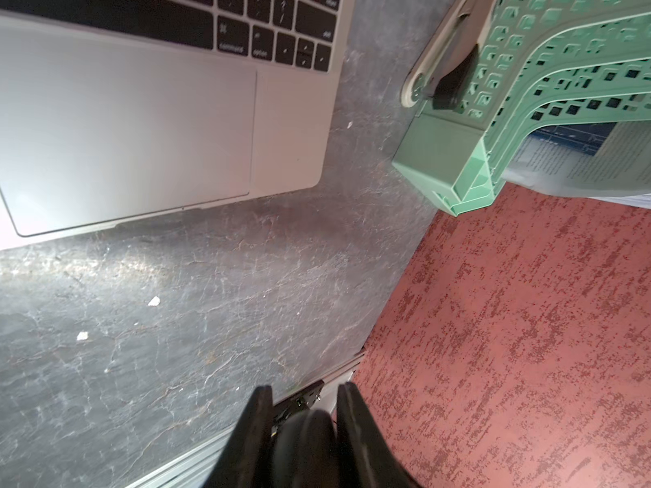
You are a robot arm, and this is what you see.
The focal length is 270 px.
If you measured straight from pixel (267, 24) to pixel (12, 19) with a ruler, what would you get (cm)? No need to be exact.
12 cm
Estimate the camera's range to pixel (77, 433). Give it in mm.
213 mm
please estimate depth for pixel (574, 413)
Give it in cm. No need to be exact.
58 cm
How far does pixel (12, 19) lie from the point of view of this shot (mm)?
97 mm
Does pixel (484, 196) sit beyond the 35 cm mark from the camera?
Yes
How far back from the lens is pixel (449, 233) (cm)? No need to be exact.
69 cm
